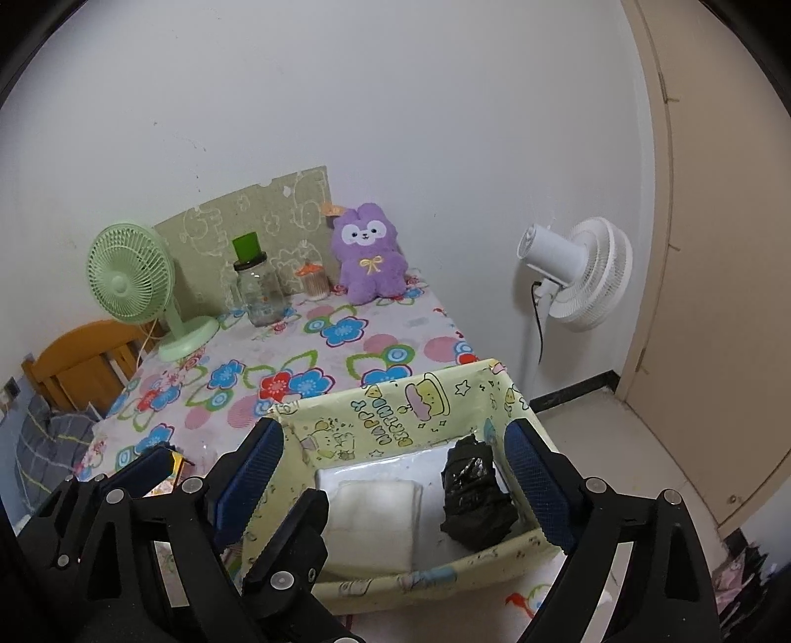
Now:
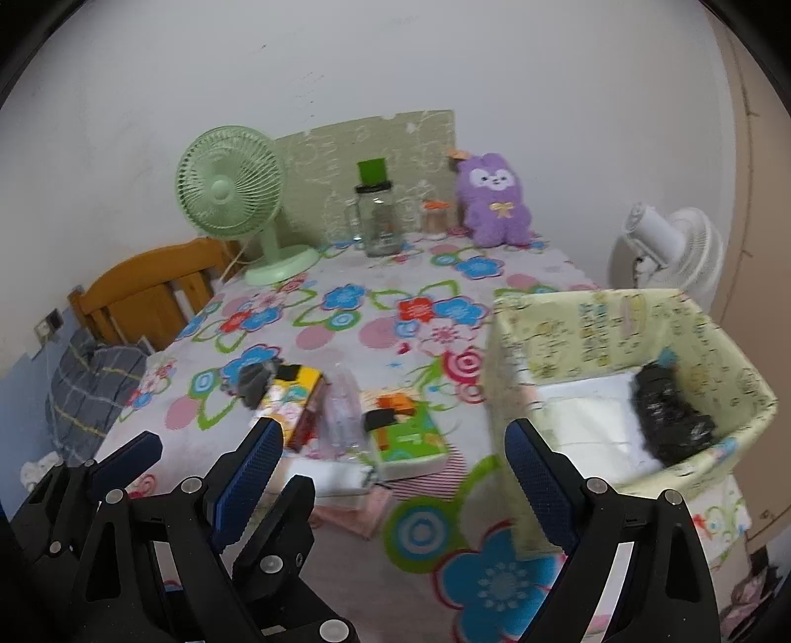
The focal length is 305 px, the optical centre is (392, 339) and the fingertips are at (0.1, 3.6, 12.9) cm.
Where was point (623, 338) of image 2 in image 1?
[421, 420]
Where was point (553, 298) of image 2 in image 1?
[320, 400]
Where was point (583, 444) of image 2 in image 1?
[353, 530]
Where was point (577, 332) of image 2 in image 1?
[359, 424]
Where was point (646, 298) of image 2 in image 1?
[440, 380]
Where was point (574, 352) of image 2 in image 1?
[365, 439]
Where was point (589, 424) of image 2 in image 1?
[368, 510]
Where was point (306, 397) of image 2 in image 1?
[175, 477]
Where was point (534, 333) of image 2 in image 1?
[314, 429]
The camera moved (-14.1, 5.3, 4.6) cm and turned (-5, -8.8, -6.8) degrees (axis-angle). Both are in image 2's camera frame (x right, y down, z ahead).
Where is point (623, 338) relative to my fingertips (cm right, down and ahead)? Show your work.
In image 1: (421, 420)
Lens distortion: too large to triangulate
Depth ≈ 20.6 cm
Right of the camera ≈ 19.7 cm
Down from the camera ≈ 0.0 cm
From the fingertips = (right, down, depth) - fingertips = (19.7, 0.0, 20.6) - (0.1, 3.6, 12.9) = (19.6, -3.6, 7.7) cm
Would closing now pinch that exact spot? no
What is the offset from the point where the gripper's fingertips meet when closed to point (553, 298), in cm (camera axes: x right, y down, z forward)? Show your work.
In image 1: (320, 400)
Lens distortion: too large to triangulate
Depth ≈ 19.7 cm
Right of the camera ≈ 11.6 cm
Down from the camera ≈ -3.0 cm
From the fingertips = (right, down, depth) - fingertips = (11.6, -3.0, 19.7) - (0.1, 3.6, 12.9) = (11.5, -6.6, 6.8) cm
Would closing now pinch that exact spot? no
